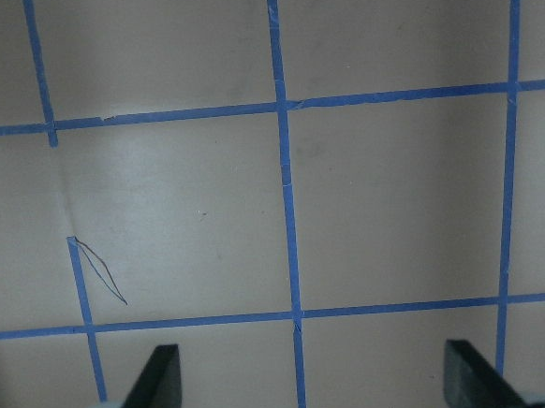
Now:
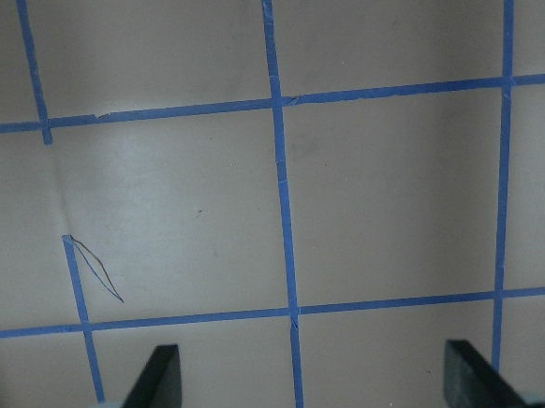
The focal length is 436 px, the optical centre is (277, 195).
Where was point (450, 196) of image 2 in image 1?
[455, 201]
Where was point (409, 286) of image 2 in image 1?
[413, 291]
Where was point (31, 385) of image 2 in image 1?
[34, 386]
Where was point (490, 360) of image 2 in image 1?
[493, 365]
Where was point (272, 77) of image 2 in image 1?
[277, 80]
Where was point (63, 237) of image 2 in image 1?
[67, 238]
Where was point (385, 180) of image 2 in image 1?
[389, 184]
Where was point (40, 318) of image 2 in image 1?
[44, 319]
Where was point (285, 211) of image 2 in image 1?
[289, 214]
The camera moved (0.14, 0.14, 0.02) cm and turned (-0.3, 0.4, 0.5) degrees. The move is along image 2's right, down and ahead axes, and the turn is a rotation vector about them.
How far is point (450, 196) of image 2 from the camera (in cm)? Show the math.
Match in image 1: (455, 201)
Lens distortion: small
Corrected for the turn = (455, 201) rotated by (0.3, -0.4, -0.5) degrees = (451, 197)
Shift in x = 451 - 450 = 1 px, too small to triangulate
Estimated depth ≈ 47.7 cm
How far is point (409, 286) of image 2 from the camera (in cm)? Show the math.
Match in image 1: (413, 291)
Lens distortion: small
Corrected for the turn = (413, 291) rotated by (0.3, -0.4, -0.5) degrees = (410, 287)
Shift in x = 410 - 409 = 1 px, too small to triangulate
Estimated depth ≈ 50.3 cm
